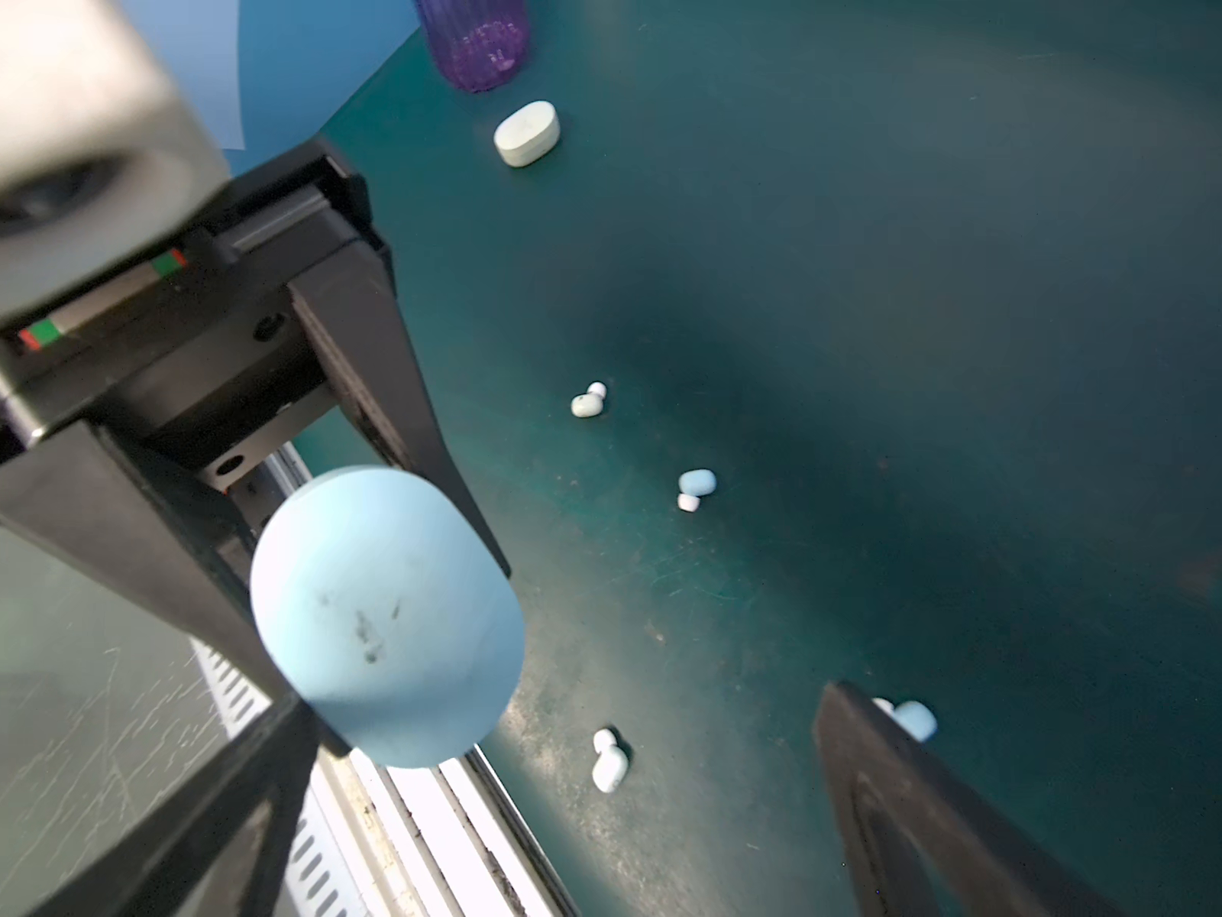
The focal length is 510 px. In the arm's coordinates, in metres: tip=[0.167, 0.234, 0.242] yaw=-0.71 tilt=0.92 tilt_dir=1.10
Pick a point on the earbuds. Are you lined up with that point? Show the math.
Earbuds: at (695, 484)
Going straight down, the gripper lands at: (676, 692)
Gap right in the picture ≈ 0.023 m
Gap up in the picture ≈ 0.112 m
Picture right, in the arm's axes = (cos(yaw), sin(yaw)) = (cos(-0.71), sin(-0.71)) = (0.758, -0.652)
Picture up, in the arm's axes = (-sin(yaw), cos(yaw)) = (0.652, 0.758)
Move = gap right · picture right + gap up · picture up = 0.023 · (0.758, -0.652) + 0.112 · (0.652, 0.758) = (0.090, 0.070) m
Goal = tip + move = (0.167, 0.234) + (0.090, 0.070) = (0.257, 0.304) m
Length of the move = √(0.090² + 0.070²) = 0.114 m
Lined up (within 0.02 m)? 0.114 ≥ 0.02, so no
